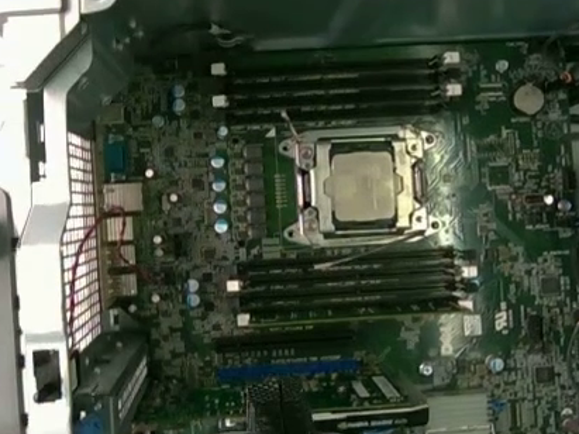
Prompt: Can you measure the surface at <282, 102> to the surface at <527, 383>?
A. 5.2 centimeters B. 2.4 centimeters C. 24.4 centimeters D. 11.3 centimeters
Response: C

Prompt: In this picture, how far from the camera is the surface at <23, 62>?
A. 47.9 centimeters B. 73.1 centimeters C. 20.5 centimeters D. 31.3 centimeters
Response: C

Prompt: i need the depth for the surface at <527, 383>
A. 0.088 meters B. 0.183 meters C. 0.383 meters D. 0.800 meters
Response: C

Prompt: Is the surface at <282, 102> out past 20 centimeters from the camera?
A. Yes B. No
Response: A

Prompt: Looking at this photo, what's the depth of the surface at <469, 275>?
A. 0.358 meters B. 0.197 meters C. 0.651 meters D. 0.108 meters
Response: A

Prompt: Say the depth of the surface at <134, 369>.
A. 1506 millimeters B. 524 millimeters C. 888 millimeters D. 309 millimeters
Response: D

